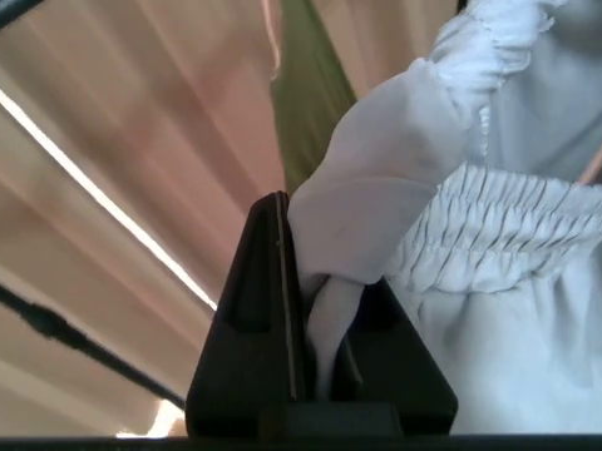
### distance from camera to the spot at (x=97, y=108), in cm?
59.2 cm

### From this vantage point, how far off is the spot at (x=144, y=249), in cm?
77.7 cm

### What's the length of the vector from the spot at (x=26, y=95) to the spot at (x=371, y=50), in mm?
599 mm

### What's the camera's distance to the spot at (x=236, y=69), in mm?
681 mm

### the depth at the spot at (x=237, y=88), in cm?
70.2 cm

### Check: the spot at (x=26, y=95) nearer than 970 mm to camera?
Yes

